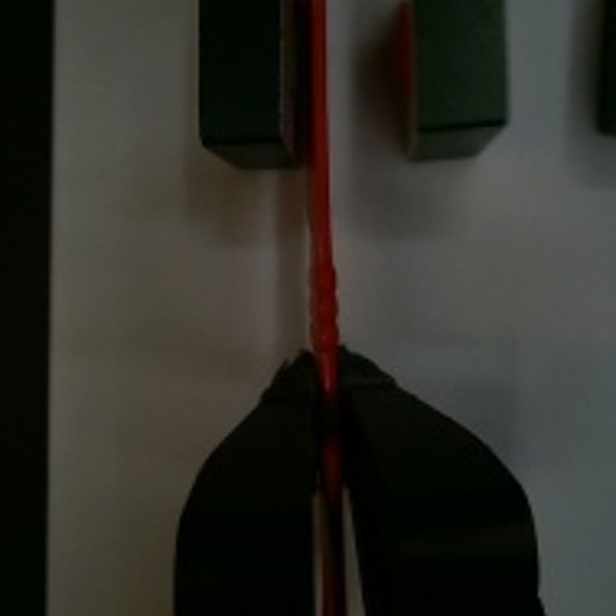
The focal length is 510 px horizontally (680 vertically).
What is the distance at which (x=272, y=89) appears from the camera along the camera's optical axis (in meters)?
0.113

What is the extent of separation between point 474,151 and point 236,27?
0.211ft

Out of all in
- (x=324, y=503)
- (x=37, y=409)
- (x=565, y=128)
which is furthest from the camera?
(x=37, y=409)

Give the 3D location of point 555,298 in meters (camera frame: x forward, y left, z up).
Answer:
(0.143, -0.070, 0.002)

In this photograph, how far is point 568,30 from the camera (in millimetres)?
138

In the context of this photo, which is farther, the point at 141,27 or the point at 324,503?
the point at 141,27

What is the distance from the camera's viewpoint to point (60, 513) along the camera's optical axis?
0.165 m

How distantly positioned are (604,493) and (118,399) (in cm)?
14.6

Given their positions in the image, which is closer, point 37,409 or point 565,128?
point 565,128

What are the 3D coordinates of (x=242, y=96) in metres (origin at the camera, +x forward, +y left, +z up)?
(0.114, 0.015, 0.035)

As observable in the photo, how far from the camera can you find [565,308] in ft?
0.468

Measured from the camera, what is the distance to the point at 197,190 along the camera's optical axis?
0.152 metres

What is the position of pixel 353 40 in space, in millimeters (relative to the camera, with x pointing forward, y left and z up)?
(144, -13, 57)

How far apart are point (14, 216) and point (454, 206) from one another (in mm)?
135

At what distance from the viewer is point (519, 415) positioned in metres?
0.146

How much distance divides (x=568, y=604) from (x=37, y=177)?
0.612 feet

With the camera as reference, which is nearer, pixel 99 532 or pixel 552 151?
pixel 552 151

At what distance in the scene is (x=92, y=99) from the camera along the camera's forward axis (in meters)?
0.154

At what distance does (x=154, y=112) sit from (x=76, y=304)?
51mm

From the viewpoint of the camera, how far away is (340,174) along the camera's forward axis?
0.147m

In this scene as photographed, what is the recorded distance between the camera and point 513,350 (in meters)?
0.145

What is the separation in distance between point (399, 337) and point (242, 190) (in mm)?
56

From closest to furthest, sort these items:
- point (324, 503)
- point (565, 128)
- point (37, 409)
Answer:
point (324, 503) → point (565, 128) → point (37, 409)
